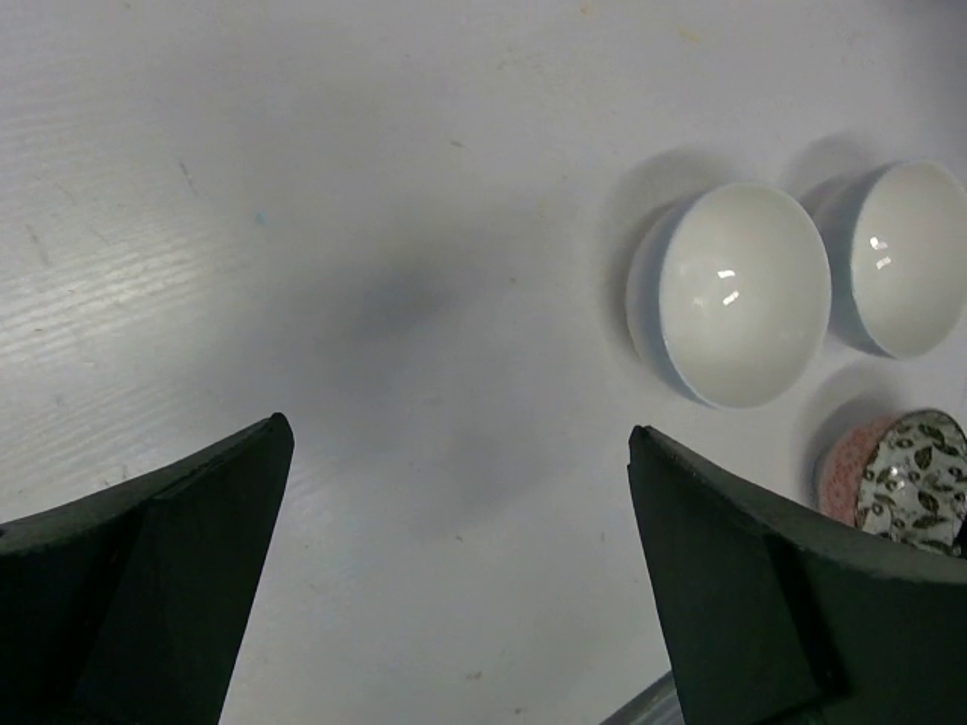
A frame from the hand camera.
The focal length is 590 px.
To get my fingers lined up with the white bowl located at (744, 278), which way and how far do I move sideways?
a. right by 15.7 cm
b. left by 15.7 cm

a

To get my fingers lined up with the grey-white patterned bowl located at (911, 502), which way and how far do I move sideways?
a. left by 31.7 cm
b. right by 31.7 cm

b

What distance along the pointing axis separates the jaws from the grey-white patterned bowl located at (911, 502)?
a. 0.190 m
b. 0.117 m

b

